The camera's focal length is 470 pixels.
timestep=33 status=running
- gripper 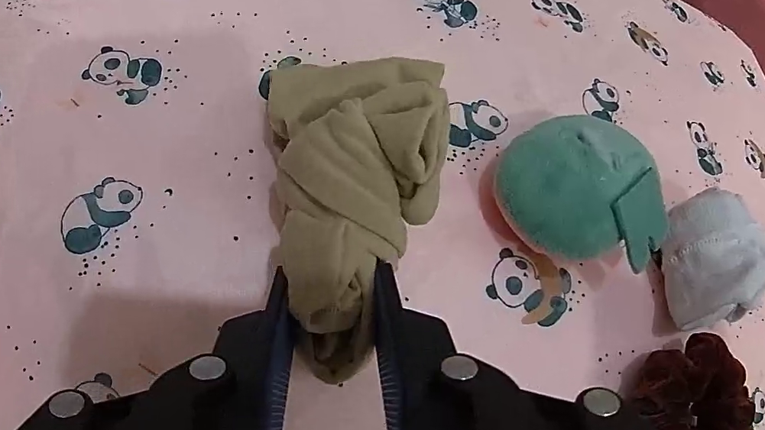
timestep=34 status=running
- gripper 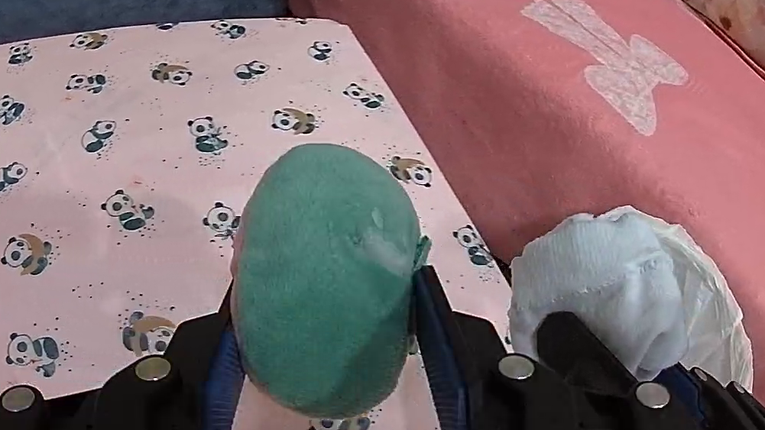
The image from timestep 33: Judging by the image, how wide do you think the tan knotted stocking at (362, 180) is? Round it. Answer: approx. 2in
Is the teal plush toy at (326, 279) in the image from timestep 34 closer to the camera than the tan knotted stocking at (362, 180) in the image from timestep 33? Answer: yep
